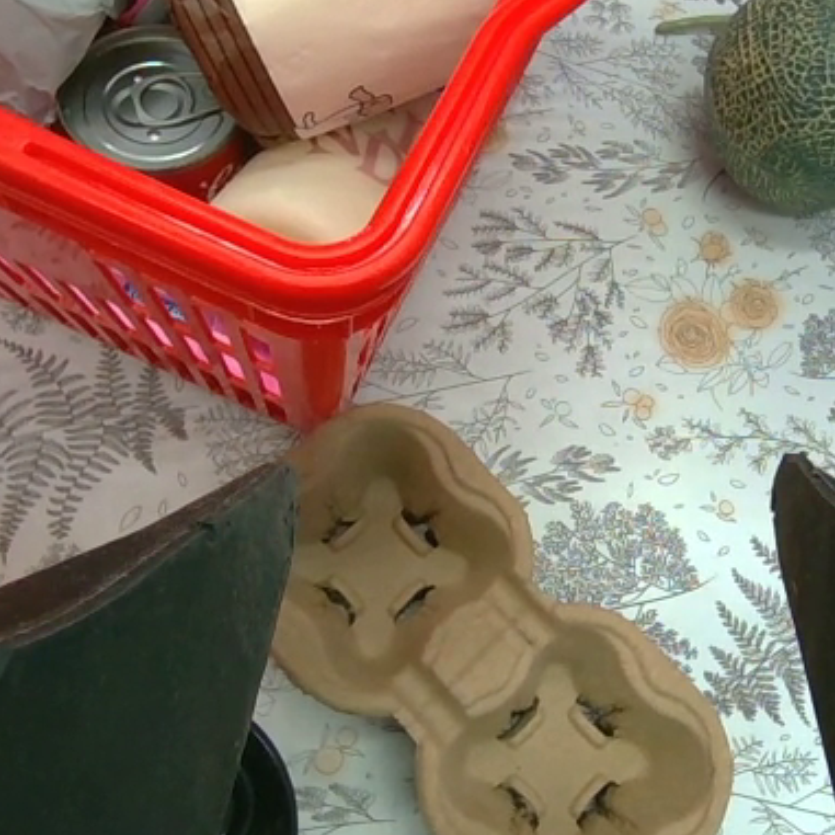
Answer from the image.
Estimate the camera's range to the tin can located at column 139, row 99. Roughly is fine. 33 cm from the camera.
